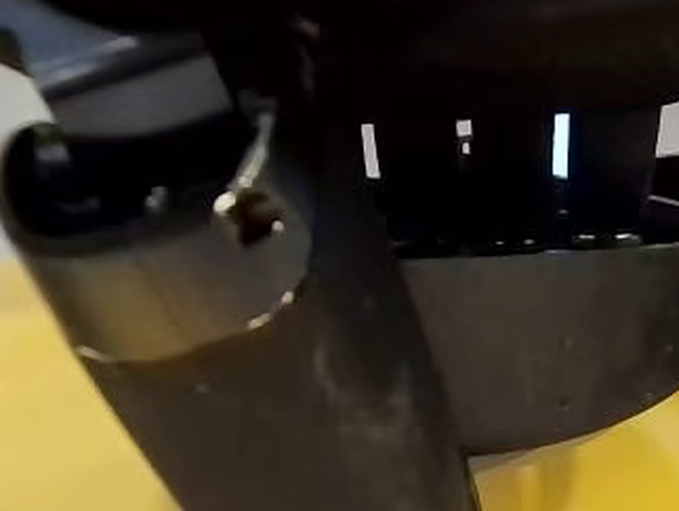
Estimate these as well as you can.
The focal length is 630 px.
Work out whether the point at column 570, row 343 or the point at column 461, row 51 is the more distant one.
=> It's the point at column 570, row 343.
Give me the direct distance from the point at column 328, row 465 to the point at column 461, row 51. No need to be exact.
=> Just about 45 millimeters.
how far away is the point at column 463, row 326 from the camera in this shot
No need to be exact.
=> I'd say 83 millimeters.
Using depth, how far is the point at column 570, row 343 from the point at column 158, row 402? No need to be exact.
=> It comes to 53 millimeters.
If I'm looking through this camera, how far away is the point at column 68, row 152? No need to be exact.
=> 68 millimeters or so.
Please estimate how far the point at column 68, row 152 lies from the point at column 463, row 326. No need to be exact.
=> ~48 millimeters
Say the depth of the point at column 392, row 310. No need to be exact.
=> I'd say 71 millimeters.
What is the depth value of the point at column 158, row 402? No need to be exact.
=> Its depth is about 66 millimeters.
